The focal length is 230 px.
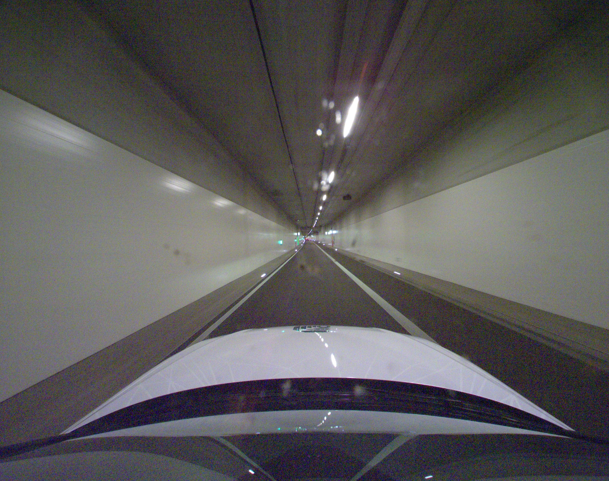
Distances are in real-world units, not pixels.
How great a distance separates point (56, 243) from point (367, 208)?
16810 millimetres

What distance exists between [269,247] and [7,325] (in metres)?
13.9

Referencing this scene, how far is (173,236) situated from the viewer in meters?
4.96

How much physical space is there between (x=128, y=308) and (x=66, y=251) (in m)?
1.29

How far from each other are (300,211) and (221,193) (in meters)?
20.5

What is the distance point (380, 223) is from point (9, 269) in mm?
14541

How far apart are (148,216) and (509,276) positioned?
7.74 m

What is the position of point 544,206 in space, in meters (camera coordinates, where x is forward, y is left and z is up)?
(4.37, -4.52, 0.61)

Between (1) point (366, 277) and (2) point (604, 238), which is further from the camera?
(1) point (366, 277)

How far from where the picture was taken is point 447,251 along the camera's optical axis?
24.8ft

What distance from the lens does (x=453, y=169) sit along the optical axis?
705 centimetres

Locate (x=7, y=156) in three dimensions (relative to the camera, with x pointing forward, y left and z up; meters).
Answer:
(2.28, 3.02, 0.82)

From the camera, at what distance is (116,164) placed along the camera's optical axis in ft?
11.7

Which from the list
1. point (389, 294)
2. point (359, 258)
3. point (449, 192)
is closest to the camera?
point (389, 294)

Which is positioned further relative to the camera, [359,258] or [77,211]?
[359,258]

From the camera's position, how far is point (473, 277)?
6.41 metres

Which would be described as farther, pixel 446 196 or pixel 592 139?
pixel 446 196

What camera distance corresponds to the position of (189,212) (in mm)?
5683

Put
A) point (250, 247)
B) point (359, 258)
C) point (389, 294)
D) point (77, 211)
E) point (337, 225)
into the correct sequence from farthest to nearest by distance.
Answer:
point (337, 225) > point (359, 258) > point (250, 247) > point (389, 294) > point (77, 211)

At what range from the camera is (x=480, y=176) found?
595cm

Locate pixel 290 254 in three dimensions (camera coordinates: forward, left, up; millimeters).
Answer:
(23082, 1887, -1555)

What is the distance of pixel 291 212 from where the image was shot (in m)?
29.1

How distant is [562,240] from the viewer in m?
4.09
